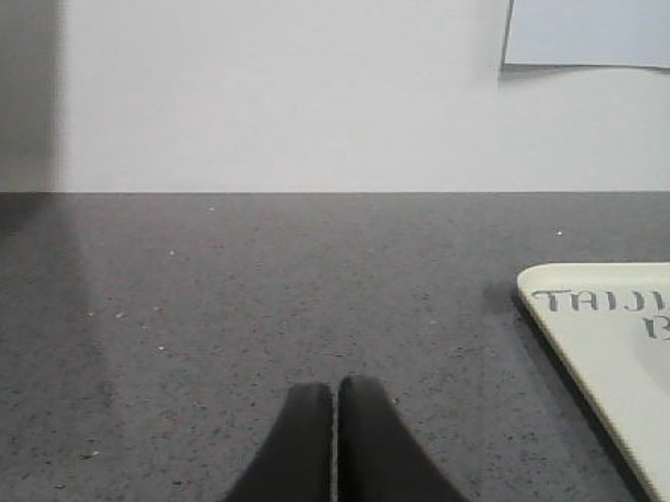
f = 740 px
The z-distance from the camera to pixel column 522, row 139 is 28.2in.
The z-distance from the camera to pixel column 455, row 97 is 27.6in.
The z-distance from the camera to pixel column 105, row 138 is 27.6in.
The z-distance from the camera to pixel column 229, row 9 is 26.2in.
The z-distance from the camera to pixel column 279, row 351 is 16.4in.
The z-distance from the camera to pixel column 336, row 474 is 4.4in.
